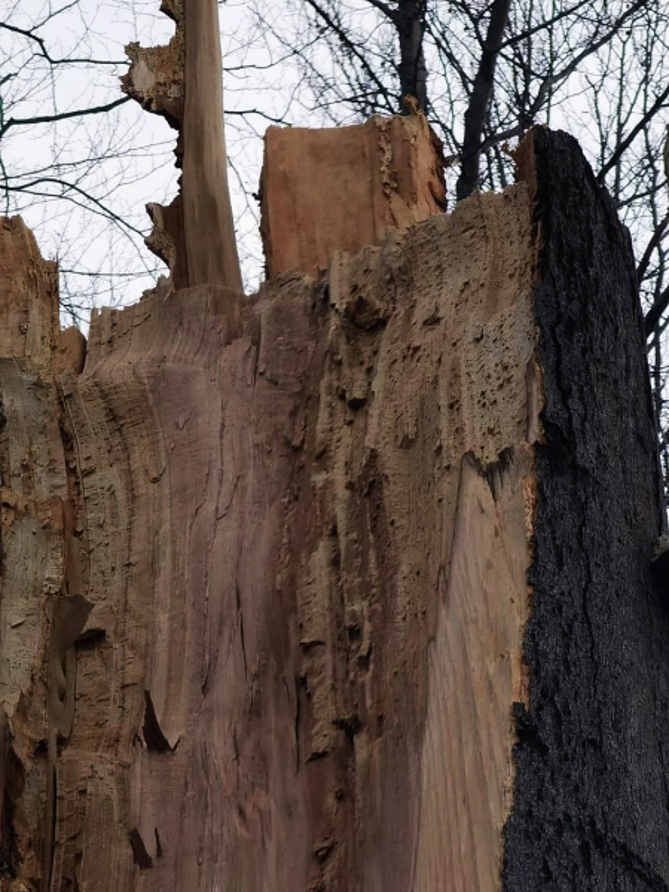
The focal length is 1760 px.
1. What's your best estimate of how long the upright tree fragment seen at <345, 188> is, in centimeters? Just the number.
32
